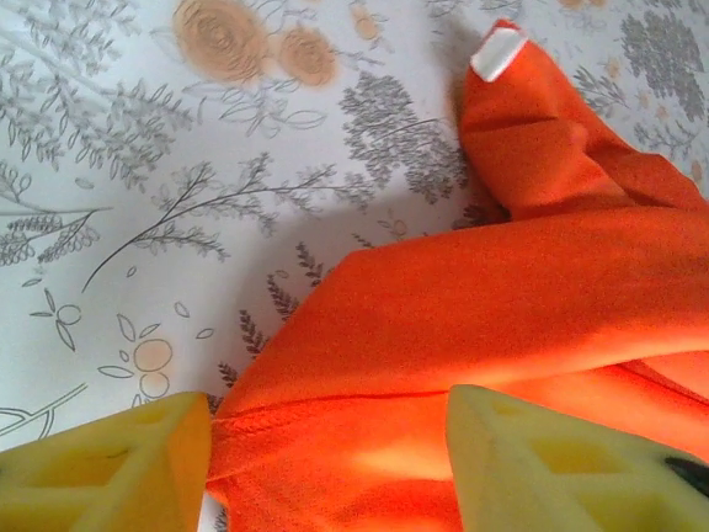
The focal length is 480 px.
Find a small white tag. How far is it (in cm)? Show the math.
Location: (499, 52)
Edges: (484, 41), (510, 62)
Size in pixels = √((510 − 484)² + (62 − 41)²) = 33 px
Physical size ≈ 1.7 cm
Depth = focal length × physical size ÷ size in pixels = 480 × 1.7 ÷ 33 = 24.7 cm
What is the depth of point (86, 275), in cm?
15.8
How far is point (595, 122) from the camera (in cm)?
29.4
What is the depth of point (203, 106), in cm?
18.9
